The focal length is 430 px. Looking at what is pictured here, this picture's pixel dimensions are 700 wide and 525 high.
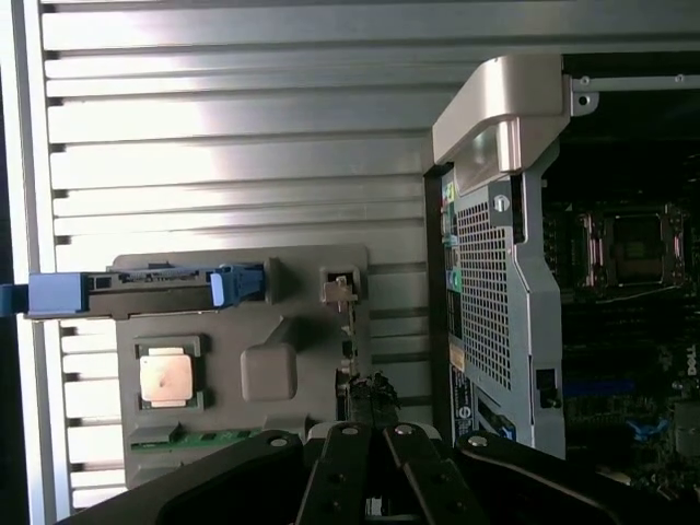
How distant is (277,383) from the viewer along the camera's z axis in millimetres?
234

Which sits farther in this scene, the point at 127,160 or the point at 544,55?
the point at 127,160

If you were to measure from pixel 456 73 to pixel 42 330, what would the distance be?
0.43m

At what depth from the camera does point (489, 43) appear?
0.38 m

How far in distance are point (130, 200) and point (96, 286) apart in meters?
0.18

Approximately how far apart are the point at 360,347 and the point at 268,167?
17.6 cm

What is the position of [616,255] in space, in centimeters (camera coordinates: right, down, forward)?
(22.9, -1.0, 36.5)

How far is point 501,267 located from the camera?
0.25 metres

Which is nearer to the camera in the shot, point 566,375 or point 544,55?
point 544,55

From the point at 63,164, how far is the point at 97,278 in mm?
217

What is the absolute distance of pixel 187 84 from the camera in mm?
375

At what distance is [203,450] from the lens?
36.7cm

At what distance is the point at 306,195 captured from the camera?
1.242 ft

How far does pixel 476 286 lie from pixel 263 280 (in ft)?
0.52

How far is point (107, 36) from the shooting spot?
14.67 inches

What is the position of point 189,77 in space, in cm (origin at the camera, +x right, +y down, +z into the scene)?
(-14.0, -16.7, 37.5)

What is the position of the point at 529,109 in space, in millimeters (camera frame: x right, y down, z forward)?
(90, -78, 213)

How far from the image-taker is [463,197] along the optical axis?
0.31 metres

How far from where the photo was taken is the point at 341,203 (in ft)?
1.25

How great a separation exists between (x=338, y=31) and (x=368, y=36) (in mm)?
26

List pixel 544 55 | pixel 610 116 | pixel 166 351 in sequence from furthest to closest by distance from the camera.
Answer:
pixel 166 351, pixel 610 116, pixel 544 55

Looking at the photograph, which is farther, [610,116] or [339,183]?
[339,183]

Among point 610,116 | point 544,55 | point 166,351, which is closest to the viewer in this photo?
point 544,55
